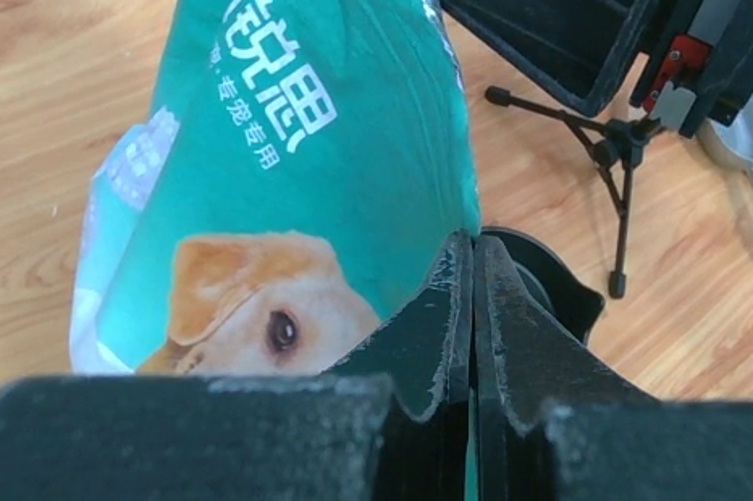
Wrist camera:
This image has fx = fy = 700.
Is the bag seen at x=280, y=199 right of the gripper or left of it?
Left
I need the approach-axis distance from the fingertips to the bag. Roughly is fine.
28mm
